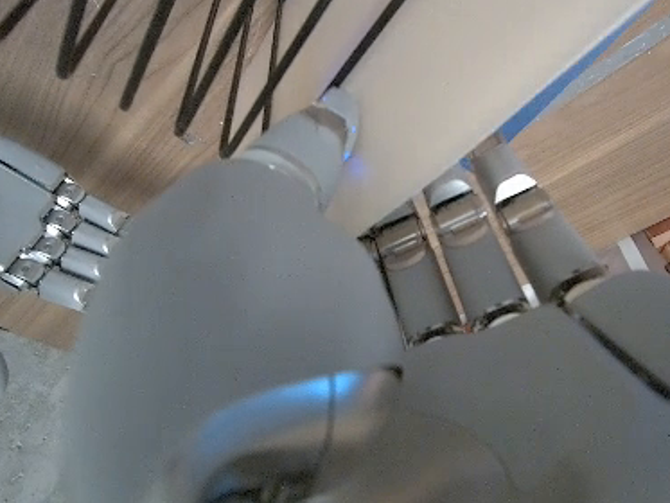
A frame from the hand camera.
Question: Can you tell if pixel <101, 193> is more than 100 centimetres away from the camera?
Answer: No.

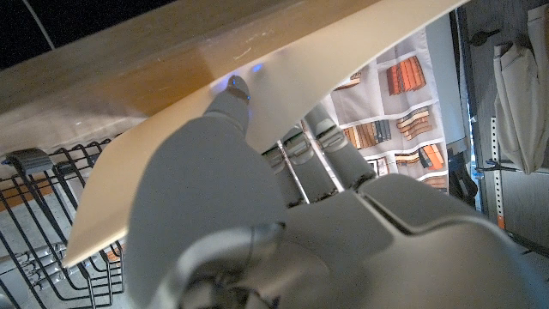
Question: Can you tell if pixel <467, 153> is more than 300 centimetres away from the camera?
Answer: No.

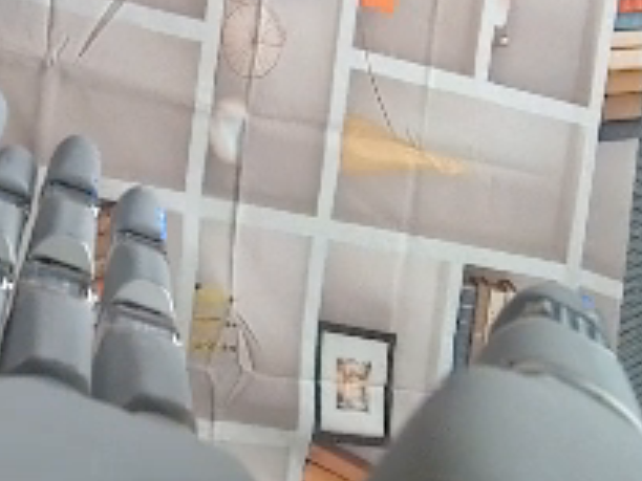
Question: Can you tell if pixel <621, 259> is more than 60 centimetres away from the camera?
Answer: Yes.

